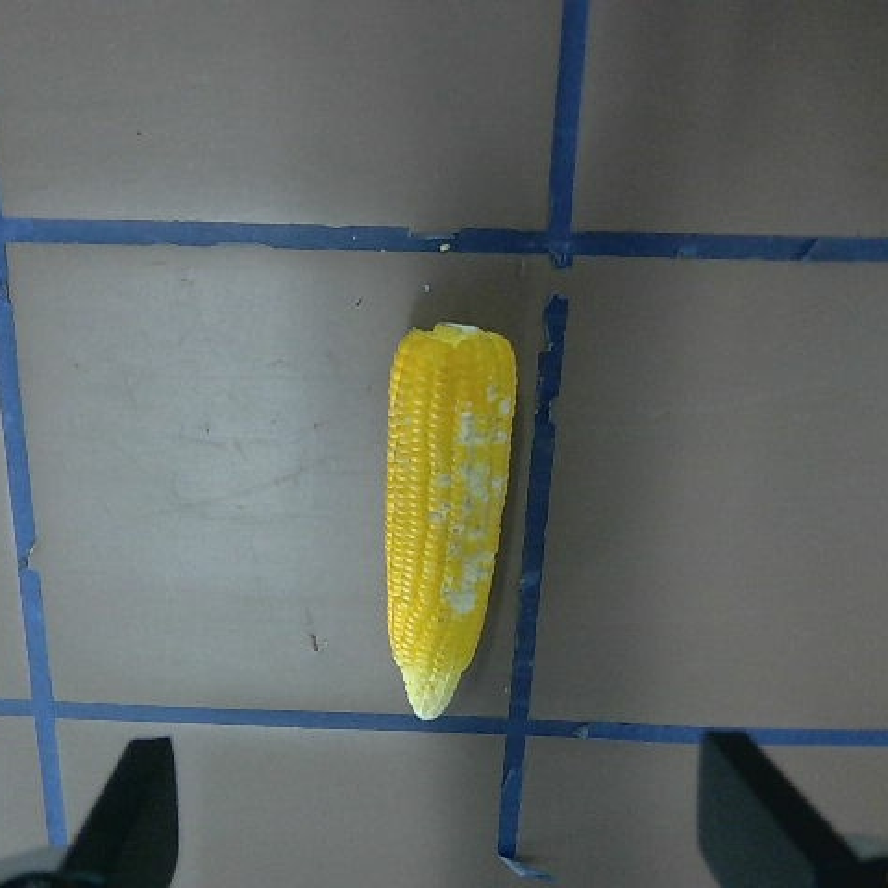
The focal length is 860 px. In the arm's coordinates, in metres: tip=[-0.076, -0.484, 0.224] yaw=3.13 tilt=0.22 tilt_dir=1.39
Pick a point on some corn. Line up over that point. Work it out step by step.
Corn: at (452, 407)
Going straight down, the gripper lands at: (412, 437)
Error right in the image: about 0.016 m
Error up in the image: about 0.014 m
Image right, in the arm's axes = (cos(yaw), sin(yaw)) = (cos(3.13), sin(3.13)) = (-1.000, 0.012)
Image up, in the arm's axes = (-sin(yaw), cos(yaw)) = (-0.012, -1.000)
Move = error right * image right + error up * image up = 0.016 * (-1.000, 0.012) + 0.014 * (-0.012, -1.000) = (-0.016, -0.014) m
Target = tip + move = (-0.076, -0.484) + (-0.016, -0.014) = (-0.092, -0.498) m
Distance to move = sqrt((-0.016)^2 + (-0.014)^2) = 0.021 m
Lined up before the move (within 0.02 m)? 0.021 >= 0.02, so no
